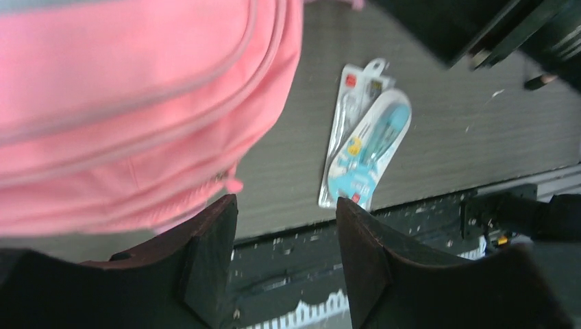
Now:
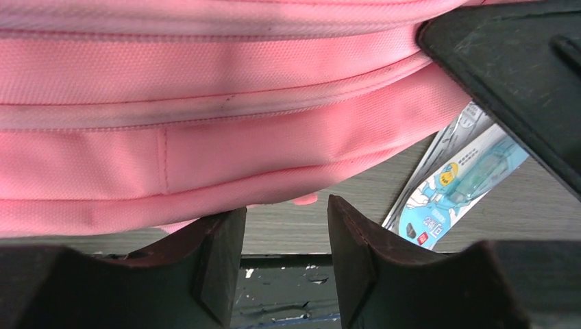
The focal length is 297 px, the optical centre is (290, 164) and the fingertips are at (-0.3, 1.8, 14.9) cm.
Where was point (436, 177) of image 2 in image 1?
[344, 152]
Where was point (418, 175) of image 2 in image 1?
[332, 154]
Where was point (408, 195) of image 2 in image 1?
[328, 169]
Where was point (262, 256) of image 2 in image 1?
[239, 242]
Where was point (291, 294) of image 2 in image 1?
[270, 265]
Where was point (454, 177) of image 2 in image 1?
[360, 148]
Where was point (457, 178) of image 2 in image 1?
[363, 148]
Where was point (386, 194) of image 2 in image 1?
[314, 174]
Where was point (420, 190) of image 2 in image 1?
[335, 164]
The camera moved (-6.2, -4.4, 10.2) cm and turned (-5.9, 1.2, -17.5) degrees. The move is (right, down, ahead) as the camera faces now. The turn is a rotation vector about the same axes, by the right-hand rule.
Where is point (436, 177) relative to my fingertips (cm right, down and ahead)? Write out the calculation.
Match in image 1: (344, 152)
Lens distortion: small
Corrected for the turn = (344, 152) rotated by (5.9, -1.2, 17.5) degrees = (344, 138)
Shift in x = 344 - 436 = -92 px
Pixels from centre = 344 - 290 = 54 px
Depth = (focal length · move right - pixels from centre · move ahead) / shift = (297 · (-6.2) - 54 · 10.2) / (-92) = (-1841.4 - 550.8) / (-92) = -2392.2 / (-92) = 26.0 cm
Right of the camera = (x - centre x) · depth / focal length = (436 - 290) · 26.0 / 297 = 12.8 cm
Down from the camera = (y - centre y) · depth / focal length = (177 - 164) · 26.0 / 297 = 1.1 cm
From the fingertips = (right, down, depth) - fingertips = (12.8, 1.1, 26.0) - (-0.3, 1.8, 14.9) = (13.1, -0.7, 11.1) cm
Between the fingers? no
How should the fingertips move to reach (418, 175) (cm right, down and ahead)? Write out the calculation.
Match in image 1: (332, 154)
Lens distortion: small
Corrected for the turn = (332, 154) rotated by (5.9, -1.2, 17.5) degrees = (332, 136)
Shift in x = 332 - 418 = -86 px
Pixels from centre = 332 - 290 = 42 px
Depth = (focal length · move right - pixels from centre · move ahead) / shift = (297 · (-6.2) - 42 · 10.2) / (-86) = (-1841.4 - 428.4) / (-86) = -2269.8 / (-86) = 26.4 cm
Right of the camera = (x - centre x) · depth / focal length = (418 - 290) · 26.4 / 297 = 11.4 cm
Down from the camera = (y - centre y) · depth / focal length = (175 - 164) · 26.4 / 297 = 1.0 cm
From the fingertips = (right, down, depth) - fingertips = (11.4, 1.0, 26.4) - (-0.3, 1.8, 14.9) = (11.7, -0.8, 11.5) cm
Between the fingers? no
